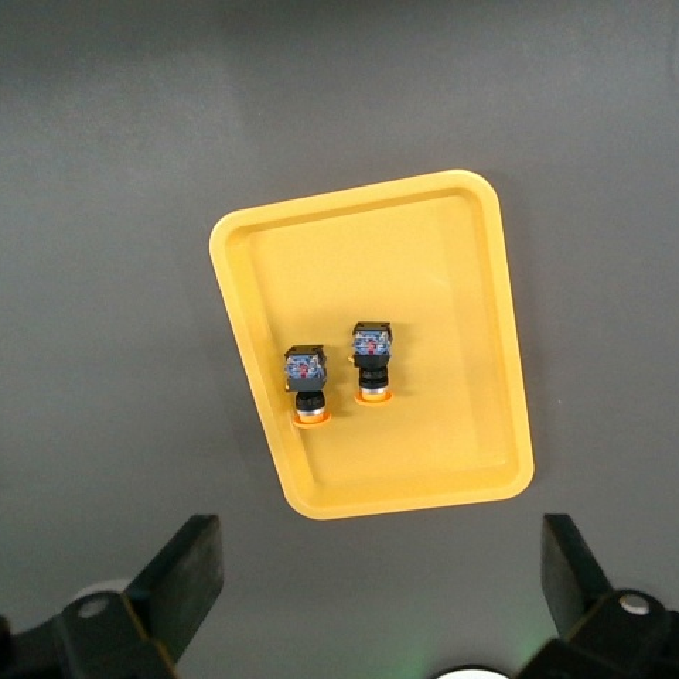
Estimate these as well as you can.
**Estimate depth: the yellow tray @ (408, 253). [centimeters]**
51.6 centimeters

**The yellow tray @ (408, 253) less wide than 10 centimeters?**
No

